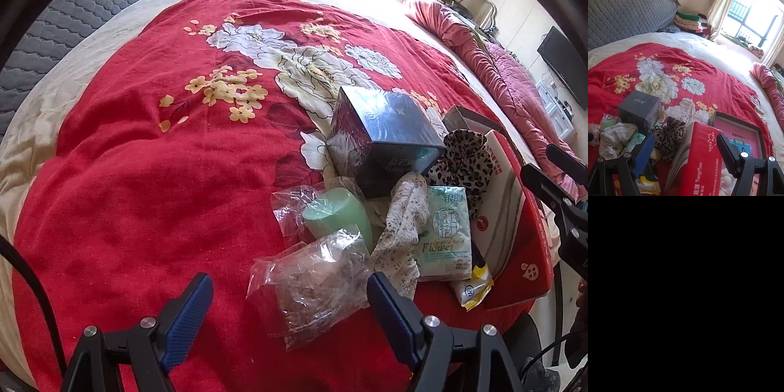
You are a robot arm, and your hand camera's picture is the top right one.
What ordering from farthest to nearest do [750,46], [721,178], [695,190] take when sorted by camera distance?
1. [750,46]
2. [721,178]
3. [695,190]

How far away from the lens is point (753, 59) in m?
2.304

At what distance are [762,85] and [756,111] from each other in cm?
53.3

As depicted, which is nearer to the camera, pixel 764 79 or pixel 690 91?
pixel 690 91

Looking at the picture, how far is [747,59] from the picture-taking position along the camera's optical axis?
7.767 feet

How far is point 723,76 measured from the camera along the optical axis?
22.49 inches

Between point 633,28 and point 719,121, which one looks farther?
point 633,28

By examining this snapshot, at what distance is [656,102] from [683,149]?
11.9cm

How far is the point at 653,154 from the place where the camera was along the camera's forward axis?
0.559ft

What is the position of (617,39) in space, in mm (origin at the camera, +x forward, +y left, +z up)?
(577, 545, 485)

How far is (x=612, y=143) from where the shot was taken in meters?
0.145

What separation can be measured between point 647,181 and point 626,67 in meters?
0.413

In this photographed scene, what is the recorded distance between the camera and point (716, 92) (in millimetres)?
430

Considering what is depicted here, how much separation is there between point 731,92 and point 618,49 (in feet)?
2.292

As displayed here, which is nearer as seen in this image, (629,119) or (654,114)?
(629,119)

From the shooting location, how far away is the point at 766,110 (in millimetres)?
517

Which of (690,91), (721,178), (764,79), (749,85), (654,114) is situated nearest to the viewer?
(721,178)

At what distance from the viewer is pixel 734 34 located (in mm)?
2605

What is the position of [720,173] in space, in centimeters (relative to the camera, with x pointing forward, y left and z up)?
(12.5, -5.6, -12.1)

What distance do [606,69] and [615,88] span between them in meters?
0.132

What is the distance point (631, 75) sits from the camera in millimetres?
338

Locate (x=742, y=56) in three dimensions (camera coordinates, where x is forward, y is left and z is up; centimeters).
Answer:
(237.0, -155.3, 119.2)

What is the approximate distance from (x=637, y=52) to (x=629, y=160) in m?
0.554
